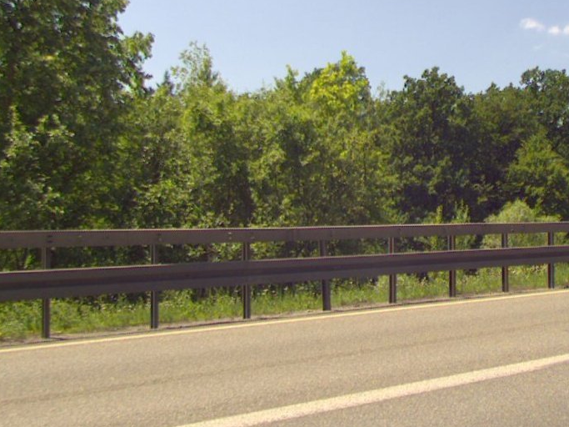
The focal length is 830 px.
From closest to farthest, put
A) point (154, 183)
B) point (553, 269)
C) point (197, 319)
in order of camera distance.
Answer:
1. point (197, 319)
2. point (553, 269)
3. point (154, 183)

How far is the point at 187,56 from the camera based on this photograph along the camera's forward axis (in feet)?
97.4

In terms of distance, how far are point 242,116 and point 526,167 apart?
5982 cm

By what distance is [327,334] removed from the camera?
366 inches

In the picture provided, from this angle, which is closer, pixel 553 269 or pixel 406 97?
pixel 553 269

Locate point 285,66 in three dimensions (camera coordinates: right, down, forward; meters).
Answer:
(0.06, -3.79, 22.22)

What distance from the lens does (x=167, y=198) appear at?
20.5 metres

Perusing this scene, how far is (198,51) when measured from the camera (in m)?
30.0

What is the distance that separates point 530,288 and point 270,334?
691 cm

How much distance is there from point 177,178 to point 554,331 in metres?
13.3

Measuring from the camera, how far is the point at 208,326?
9877mm

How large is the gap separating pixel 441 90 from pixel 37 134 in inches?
2286

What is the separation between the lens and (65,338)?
9606 millimetres

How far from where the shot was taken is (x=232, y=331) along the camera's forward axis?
9.54 m

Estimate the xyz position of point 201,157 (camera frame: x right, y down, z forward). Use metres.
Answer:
(-1.97, -1.32, 20.35)

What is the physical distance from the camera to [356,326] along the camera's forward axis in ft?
32.2

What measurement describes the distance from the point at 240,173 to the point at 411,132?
5266 centimetres

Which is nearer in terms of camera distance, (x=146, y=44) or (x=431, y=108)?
(x=146, y=44)

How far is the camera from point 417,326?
9.80m

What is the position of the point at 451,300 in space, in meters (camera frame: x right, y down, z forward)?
(2.50, 1.25, 12.17)

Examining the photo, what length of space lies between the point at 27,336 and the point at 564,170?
70.0 m

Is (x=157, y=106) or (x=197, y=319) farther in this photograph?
(x=157, y=106)

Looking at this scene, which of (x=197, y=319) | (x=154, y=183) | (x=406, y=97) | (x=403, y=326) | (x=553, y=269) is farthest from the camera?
(x=406, y=97)
